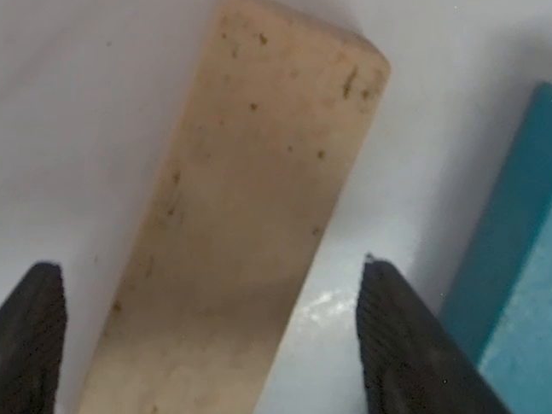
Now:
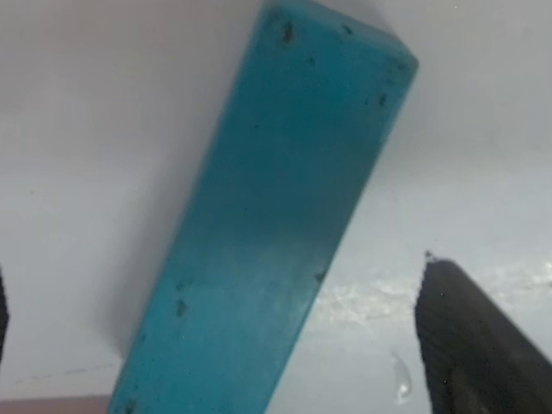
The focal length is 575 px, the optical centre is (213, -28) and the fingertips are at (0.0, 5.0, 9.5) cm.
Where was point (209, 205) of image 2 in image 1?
[510, 339]
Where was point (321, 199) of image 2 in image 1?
out of view
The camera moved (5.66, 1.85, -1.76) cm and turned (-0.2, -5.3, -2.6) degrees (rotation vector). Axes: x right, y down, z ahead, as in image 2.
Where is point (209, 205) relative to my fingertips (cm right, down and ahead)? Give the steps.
Same point in image 1: (510, 339)
Lens distortion: small
With the camera's turn undone = (510, 339) rotated by (0.2, 5.3, 2.6) degrees = (562, 371)
Shift in x = 562 - 209 = 353 px
Pixels from centre = 562 - 213 = 349 px
Depth = (focal length × move right - pixels from centre × move ahead) / shift = (575 × 5.66 - 349 × (-1.76)) / 353 = (3254.5 - (-614.24)) / 353 = 3868.74 / 353 = 11.0 cm
Right of the camera ≈ -0.1 cm
Down from the camera ≈ 4.1 cm
From the fingertips = (right, down, depth) - fingertips = (-0.1, 4.1, 11.0) - (0.0, 5.0, 9.5) = (-0.1, -0.9, 1.5) cm
Would closing now pinch that exact spot? no
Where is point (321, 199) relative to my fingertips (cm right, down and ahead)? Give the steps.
Same point in image 1: out of view, so can't triangulate
Estimated depth ≈ 10.7 cm
Right of the camera ≈ 2.0 cm
Down from the camera ≈ 4.0 cm
From the fingertips = (right, down, depth) - fingertips = (2.0, 4.0, 10.7) - (0.0, 5.0, 9.5) = (2.0, -1.0, 1.2) cm
Would closing now pinch that exact spot? no
